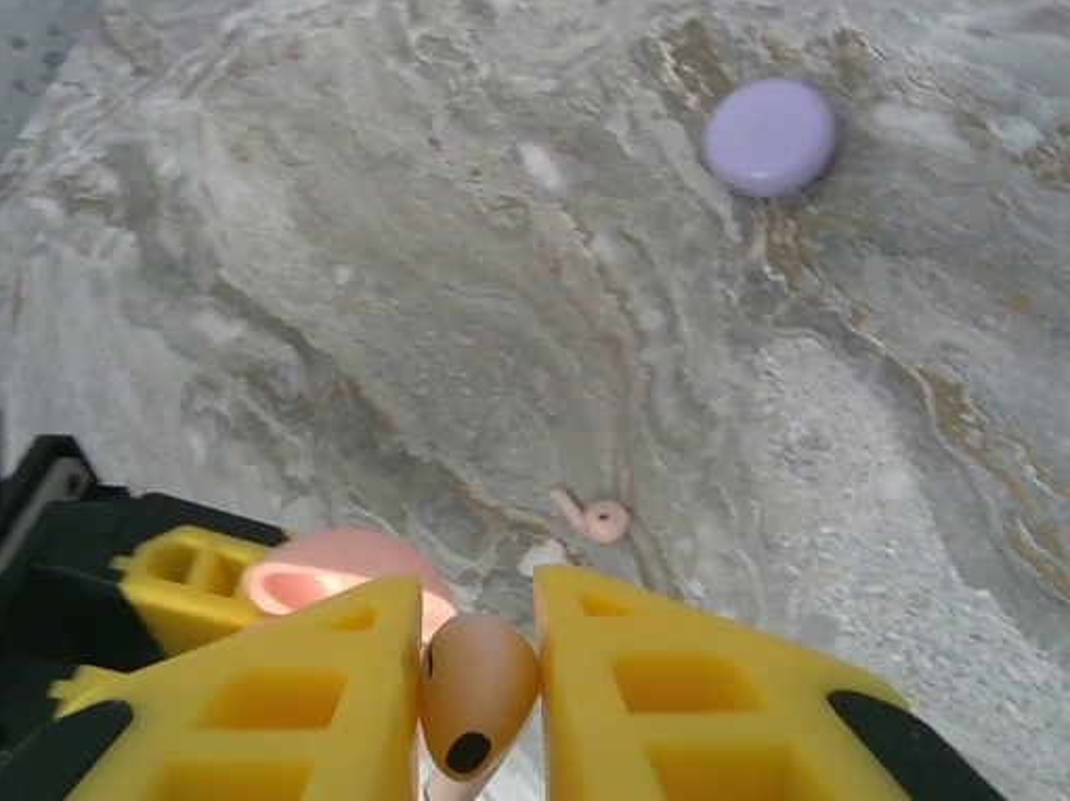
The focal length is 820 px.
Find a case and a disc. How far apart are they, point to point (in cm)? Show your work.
Case: pixel (330, 575), depth: about 17.7 cm
Disc: pixel (771, 135), depth: about 31.8 cm
Offset in the image plane: about 19.3 cm
Depth offset = 31.8 - 17.7 = 14.1 cm
Distance = sqrt(offset in the image plane^2 + depth offset^2) = sqrt(19.3^2 + 14.1^2) = 23.9 cm
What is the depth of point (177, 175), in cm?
51.1
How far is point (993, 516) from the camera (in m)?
0.26
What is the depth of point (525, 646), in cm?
9.0
